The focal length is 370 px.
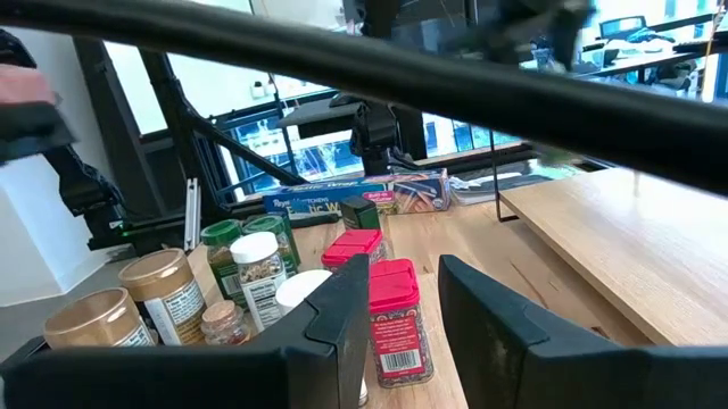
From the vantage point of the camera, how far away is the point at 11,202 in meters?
2.311

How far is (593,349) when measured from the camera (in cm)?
5.5

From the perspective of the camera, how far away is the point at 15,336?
6.951ft

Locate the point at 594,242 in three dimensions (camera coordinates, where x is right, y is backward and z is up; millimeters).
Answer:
(216, -356, -34)

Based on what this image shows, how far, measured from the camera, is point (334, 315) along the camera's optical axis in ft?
0.224

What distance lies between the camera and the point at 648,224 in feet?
1.198

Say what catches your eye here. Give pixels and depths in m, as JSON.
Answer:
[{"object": "red-lidded jar", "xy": [394, 320], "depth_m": 0.272}]

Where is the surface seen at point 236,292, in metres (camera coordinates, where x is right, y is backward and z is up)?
(-0.157, -0.428, -0.099)

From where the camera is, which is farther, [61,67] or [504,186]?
[61,67]

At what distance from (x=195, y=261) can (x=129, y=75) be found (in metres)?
2.219

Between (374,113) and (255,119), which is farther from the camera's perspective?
(255,119)

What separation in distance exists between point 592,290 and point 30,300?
11.366 ft

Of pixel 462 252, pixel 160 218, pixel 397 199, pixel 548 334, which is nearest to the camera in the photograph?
pixel 548 334

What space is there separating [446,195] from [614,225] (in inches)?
10.21

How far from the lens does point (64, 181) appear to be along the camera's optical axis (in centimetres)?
74.0

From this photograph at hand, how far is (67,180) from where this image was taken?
74.2 cm

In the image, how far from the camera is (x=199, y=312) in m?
0.363

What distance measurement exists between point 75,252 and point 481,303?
3470mm
